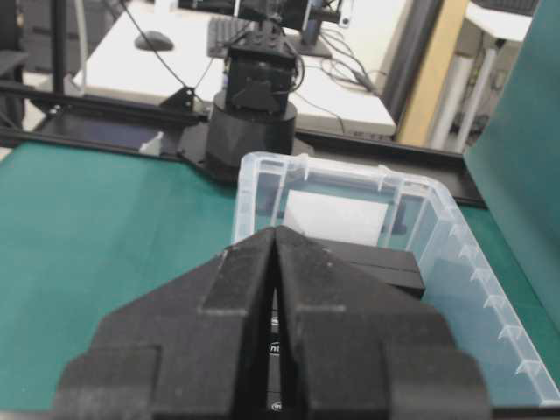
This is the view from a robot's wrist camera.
Input: Along the viewing direction, how far away is the surface at [417, 66]?
Output: Approx. 1.90 m.
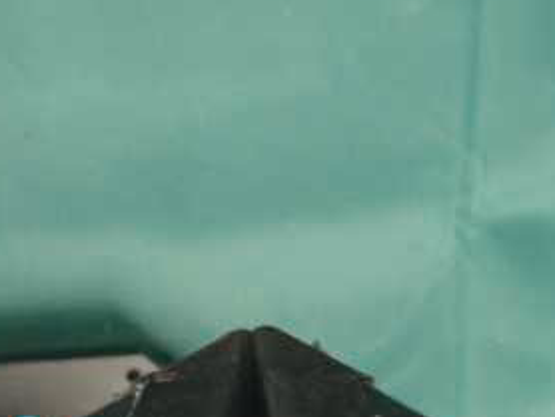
Input: Along the viewing direction, how far away is the surface at [268, 318]?
Output: Approx. 0.37 m.
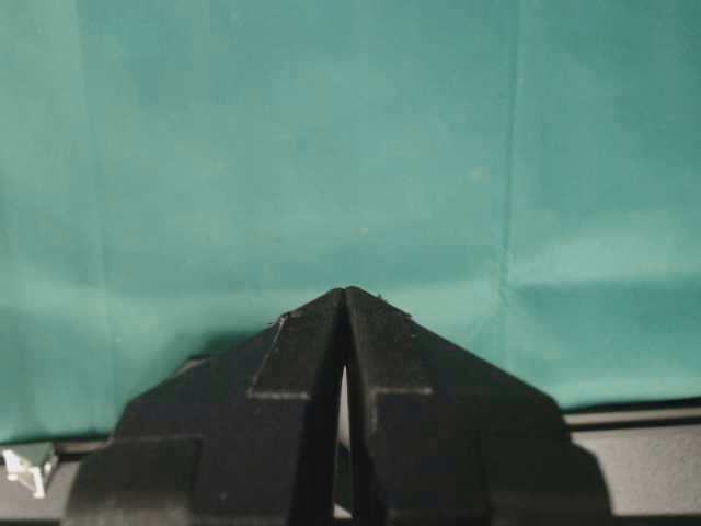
Input: Along the viewing direction, how far away is the surface at [58, 467]?
Output: Approx. 0.41 m.
